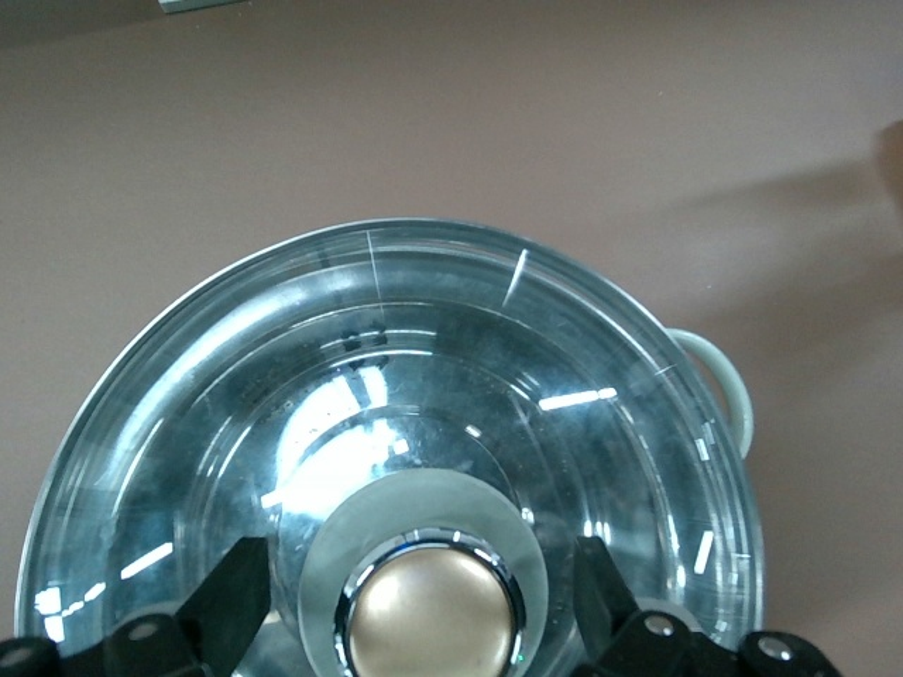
Of the copper-topped knob and the lid, the one the claw is nearest to is the copper-topped knob.
